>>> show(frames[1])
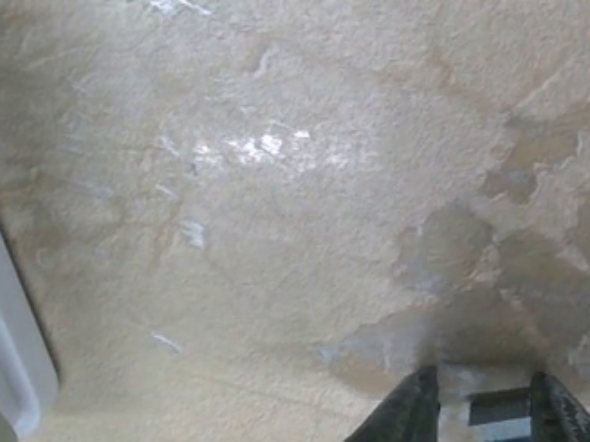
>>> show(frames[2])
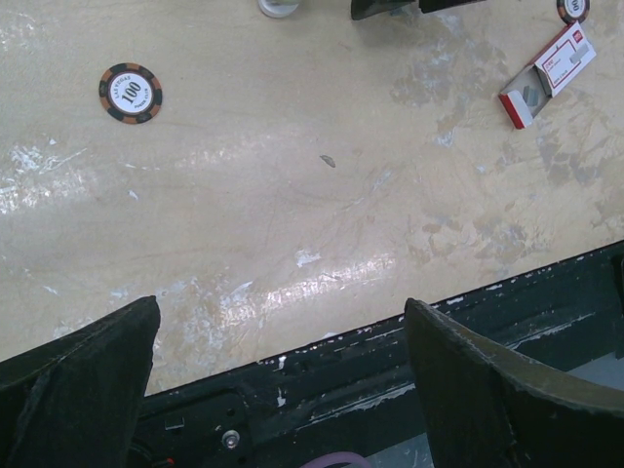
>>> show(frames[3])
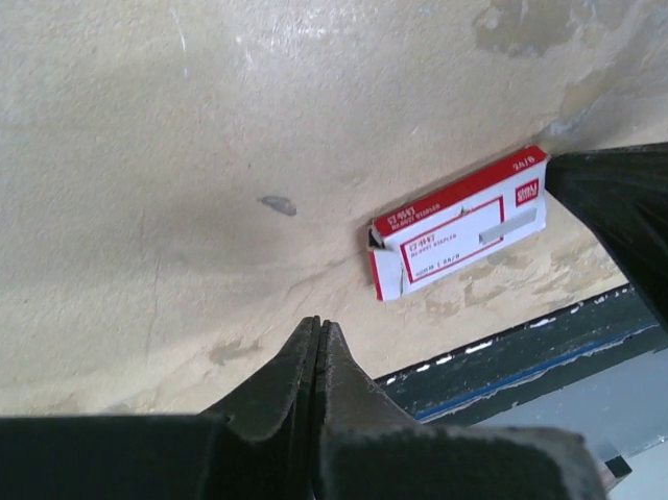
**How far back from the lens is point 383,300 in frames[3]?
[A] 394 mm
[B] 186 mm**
B

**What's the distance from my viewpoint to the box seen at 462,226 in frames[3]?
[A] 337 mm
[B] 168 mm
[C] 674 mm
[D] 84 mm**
B

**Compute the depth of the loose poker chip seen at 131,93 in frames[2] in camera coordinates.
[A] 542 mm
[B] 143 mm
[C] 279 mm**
C

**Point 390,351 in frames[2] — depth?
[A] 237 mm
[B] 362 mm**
B

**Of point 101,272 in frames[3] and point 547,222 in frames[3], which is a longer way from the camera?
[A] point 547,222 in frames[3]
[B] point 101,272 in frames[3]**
A

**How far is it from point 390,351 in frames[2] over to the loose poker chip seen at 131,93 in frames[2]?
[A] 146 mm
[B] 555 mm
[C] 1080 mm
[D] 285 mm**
D

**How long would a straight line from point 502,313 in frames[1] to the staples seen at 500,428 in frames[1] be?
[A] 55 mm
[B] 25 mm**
B

